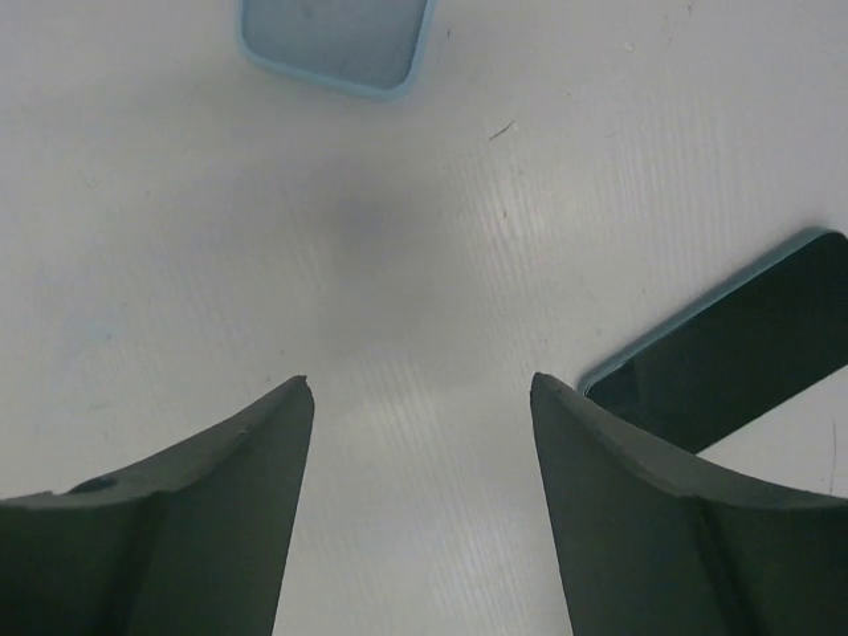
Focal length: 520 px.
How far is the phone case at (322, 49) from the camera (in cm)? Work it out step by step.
Real size: about 7.5 cm
Edges: (245, 49), (422, 49)
Size in the image = 422 - 245 = 177 px
Distance from the camera = focal length * real size / size in the image = 520 * 7.5 / 177 = 22.0 cm
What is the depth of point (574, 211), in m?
0.24
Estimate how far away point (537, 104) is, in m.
0.23
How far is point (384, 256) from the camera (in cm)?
24.6
